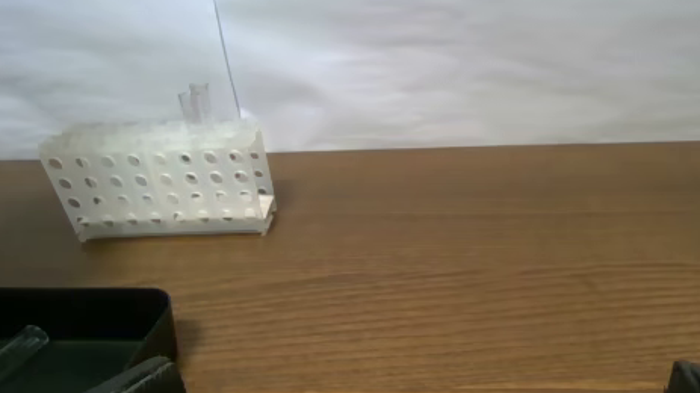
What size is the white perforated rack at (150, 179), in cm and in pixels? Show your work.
Real span ~ 19.0 cm
Opposite edges: (51, 183), (269, 175)
Span in pixels = sqrt((269 - 51)**2 + (183 - 175)**2) = 218 px
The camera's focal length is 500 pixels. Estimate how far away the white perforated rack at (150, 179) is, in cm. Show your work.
Distance from the camera = focal length * real span / span in pixels = 500 * 19.0 / 218 = 43.6 cm
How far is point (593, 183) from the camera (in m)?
0.534
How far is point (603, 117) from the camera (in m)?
0.606
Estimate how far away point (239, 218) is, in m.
0.458
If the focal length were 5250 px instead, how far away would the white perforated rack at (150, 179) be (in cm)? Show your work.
Distance from the camera = focal length * real span / span in pixels = 5250 * 19.0 / 218 = 457.6 cm
